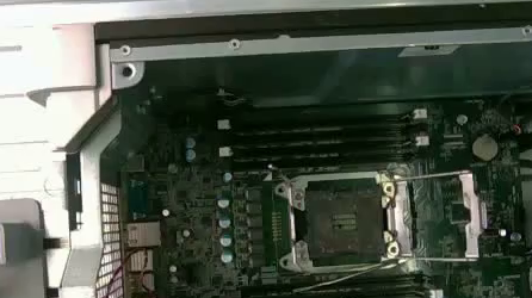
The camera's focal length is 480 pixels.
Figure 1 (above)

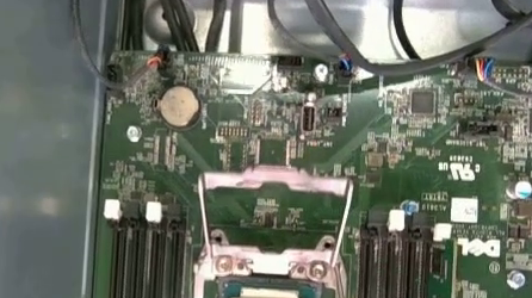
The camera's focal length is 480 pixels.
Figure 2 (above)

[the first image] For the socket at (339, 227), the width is 0.056 metres.
